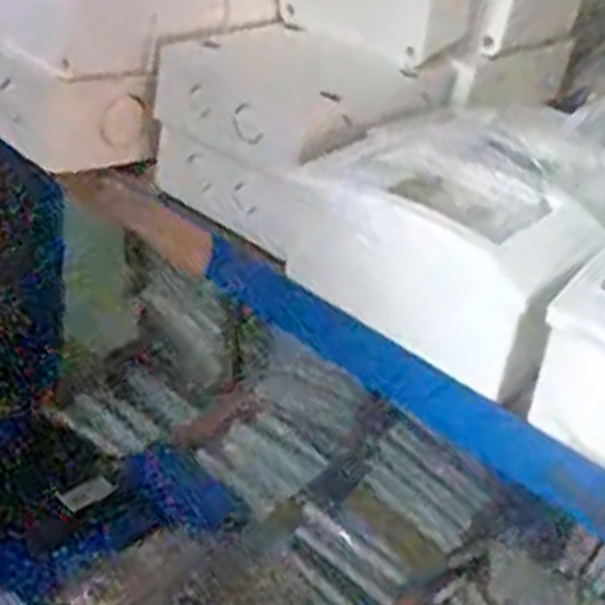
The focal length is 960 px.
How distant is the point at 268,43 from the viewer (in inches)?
21.03

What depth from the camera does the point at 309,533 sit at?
3.201 ft

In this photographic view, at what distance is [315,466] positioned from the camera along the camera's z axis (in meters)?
1.037

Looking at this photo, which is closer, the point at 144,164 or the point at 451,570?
the point at 144,164

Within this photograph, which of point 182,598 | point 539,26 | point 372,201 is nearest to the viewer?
point 372,201

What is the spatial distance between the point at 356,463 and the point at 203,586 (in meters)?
0.230

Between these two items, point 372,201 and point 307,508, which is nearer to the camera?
point 372,201

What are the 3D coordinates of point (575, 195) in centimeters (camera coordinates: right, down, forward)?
(12.2, -4.8, 43.3)

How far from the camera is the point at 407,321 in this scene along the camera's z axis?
1.392 feet

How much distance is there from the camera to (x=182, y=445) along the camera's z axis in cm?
102.1

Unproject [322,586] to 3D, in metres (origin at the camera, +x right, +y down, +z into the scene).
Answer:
(0.018, 0.263, 0.921)

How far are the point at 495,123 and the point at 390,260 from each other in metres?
0.128

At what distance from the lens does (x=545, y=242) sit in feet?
1.289

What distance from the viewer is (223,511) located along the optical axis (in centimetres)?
95.8

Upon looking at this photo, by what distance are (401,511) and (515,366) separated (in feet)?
2.118

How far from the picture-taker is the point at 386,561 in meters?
0.974

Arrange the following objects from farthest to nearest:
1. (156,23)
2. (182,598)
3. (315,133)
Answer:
(182,598), (156,23), (315,133)

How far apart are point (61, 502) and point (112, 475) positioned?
0.195 ft

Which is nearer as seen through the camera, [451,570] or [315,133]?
[315,133]

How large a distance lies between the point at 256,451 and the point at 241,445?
0.018 m

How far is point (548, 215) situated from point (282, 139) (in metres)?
0.136

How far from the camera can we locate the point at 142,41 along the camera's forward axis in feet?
1.708

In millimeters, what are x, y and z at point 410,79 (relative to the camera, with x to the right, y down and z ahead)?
(59, -122, 518)
